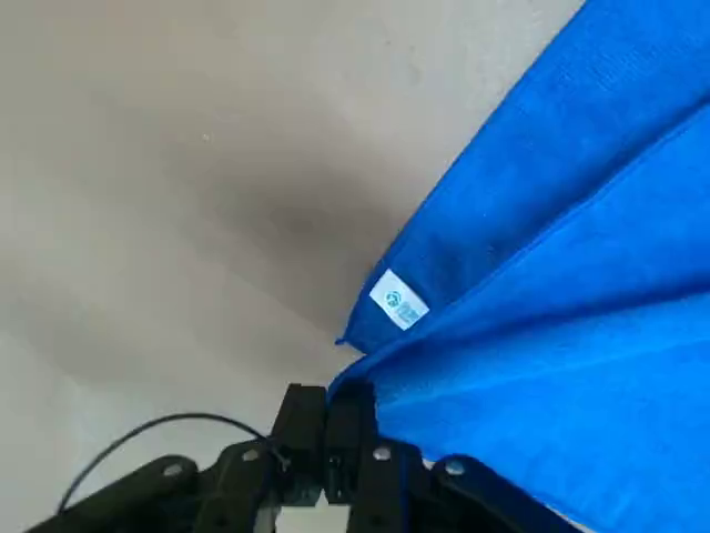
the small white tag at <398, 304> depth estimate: 26.2 centimetres.
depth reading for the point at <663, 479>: 27.1 centimetres.
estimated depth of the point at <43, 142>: 26.7 centimetres.
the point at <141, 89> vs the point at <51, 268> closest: The point at <141, 89>.
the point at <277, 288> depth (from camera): 27.5 centimetres.
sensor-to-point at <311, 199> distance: 25.3 centimetres.
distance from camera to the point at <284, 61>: 23.1 centimetres.
